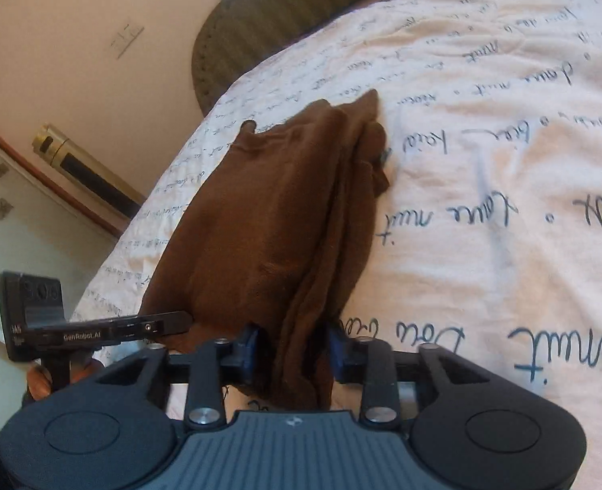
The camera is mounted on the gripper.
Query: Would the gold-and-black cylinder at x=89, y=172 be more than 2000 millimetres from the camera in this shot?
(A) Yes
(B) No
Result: B
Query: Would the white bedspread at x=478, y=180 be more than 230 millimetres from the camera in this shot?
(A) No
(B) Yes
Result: A
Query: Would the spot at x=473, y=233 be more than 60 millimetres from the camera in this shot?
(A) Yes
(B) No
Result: A
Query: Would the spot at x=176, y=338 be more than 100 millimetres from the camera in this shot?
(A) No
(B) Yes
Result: B
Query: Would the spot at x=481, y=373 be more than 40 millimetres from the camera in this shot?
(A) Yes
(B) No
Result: A
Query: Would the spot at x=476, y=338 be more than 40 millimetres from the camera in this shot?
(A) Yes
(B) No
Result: A
